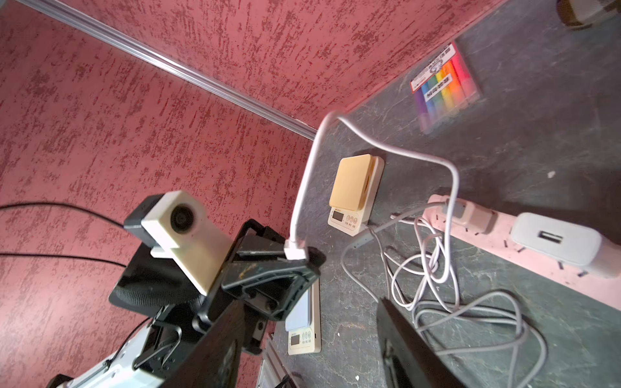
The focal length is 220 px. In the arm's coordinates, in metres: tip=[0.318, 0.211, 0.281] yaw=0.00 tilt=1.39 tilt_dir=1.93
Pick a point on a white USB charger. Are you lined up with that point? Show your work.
White USB charger: at (554, 243)
Spot straight below the gripper: (579, 356)
Gap right in the picture: about 0.050 m (measured in the arm's xy plane; from this camera angle, the point appears left of the landing spot)
Gap up in the picture: about 0.056 m
Picture right, in the arm's axes = (cos(yaw), sin(yaw)) = (cos(0.00), sin(0.00)) = (1.000, 0.000)
Picture up, in the arm's axes = (-sin(yaw), cos(yaw)) = (0.000, 1.000)
Move = gap right * picture right + gap up * picture up = 0.050 * (1.000, 0.000) + 0.056 * (0.000, 1.000) = (0.050, 0.056) m
Target = tip + move = (0.318, 0.211) + (0.050, 0.056) = (0.368, 0.267) m
Distance to move = sqrt(0.050^2 + 0.056^2) = 0.075 m
Lined up (within 0.02 m)? 0.075 >= 0.02, so no
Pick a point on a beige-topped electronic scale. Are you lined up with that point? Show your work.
Beige-topped electronic scale: at (353, 193)
Spot straight below the gripper: (579, 356)
Gap right in the picture: about -0.195 m
Gap up in the picture: about 0.296 m
Picture right, in the arm's axes = (cos(yaw), sin(yaw)) = (cos(0.00), sin(0.00)) = (1.000, 0.000)
Picture up, in the arm's axes = (-sin(yaw), cos(yaw)) = (0.000, 1.000)
Move = gap right * picture right + gap up * picture up = -0.195 * (1.000, 0.000) + 0.296 * (0.000, 1.000) = (-0.195, 0.296) m
Target = tip + move = (0.318, 0.211) + (-0.195, 0.296) = (0.123, 0.507) m
Distance to move = sqrt((-0.195)^2 + 0.296^2) = 0.354 m
Lined up (within 0.02 m)? 0.354 >= 0.02, so no
